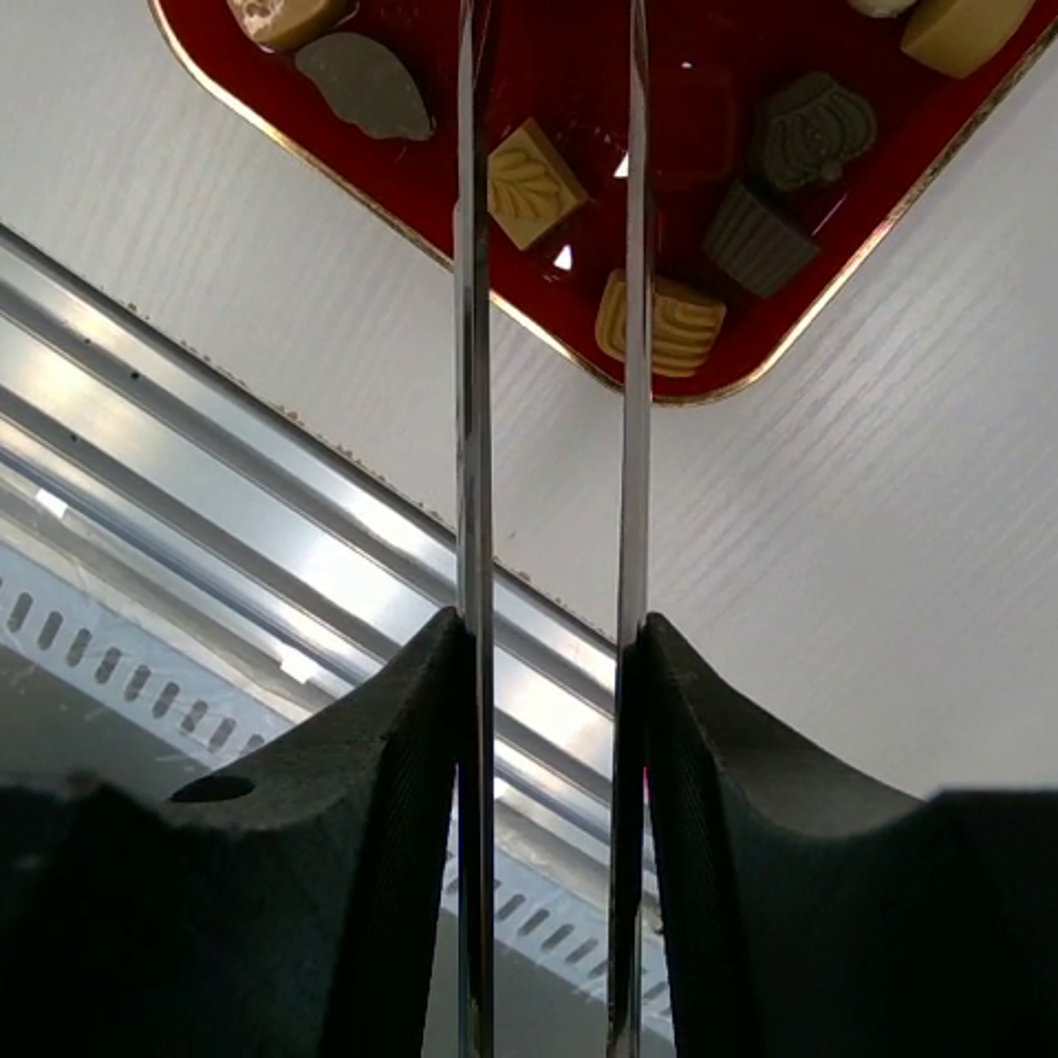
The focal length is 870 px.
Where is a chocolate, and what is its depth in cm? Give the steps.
Pixel: (816, 126)
Edge pixels: (771, 96), (843, 168)
Size in pixels = sqrt((843 - 771)^2 + (168 - 96)^2) = 102 px
Physical size ≈ 2.2 cm
Depth = focal length * physical size / size in pixels = 870 * 2.2 / 102 = 18.8 cm
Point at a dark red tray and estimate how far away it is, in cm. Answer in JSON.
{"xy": [724, 56], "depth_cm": 19.3}
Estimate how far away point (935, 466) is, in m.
0.230
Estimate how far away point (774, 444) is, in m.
0.232
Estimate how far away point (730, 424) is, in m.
0.231
